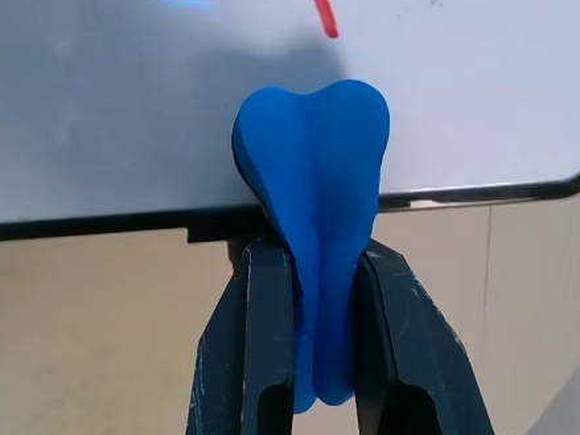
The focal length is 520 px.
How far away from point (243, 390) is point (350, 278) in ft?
0.14

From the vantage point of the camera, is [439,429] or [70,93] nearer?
[439,429]

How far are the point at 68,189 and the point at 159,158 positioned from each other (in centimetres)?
2.6

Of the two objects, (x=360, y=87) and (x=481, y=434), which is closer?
(x=481, y=434)

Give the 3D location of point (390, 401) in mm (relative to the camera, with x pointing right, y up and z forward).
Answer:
(15, -28, 81)

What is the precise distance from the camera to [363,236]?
109 mm

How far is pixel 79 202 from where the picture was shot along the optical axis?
0.14 m

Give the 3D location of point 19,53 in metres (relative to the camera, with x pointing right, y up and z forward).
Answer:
(-0.066, 0.040, 0.125)

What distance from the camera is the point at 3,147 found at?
13.1 centimetres

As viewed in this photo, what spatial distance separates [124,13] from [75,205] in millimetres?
51

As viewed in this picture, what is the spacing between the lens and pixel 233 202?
0.14m

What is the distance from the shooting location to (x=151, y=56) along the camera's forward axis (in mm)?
126

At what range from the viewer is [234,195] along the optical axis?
5.59 inches

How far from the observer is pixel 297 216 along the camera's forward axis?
0.11 m

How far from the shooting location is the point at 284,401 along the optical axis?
78mm
